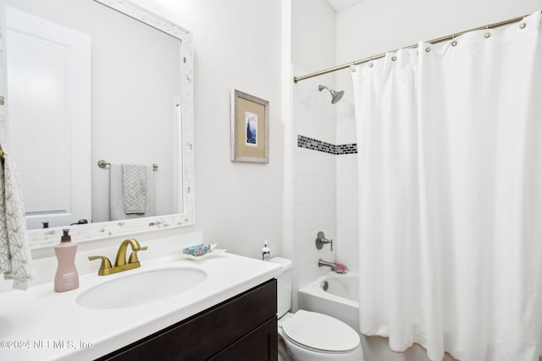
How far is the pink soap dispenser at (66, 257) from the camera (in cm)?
77.2
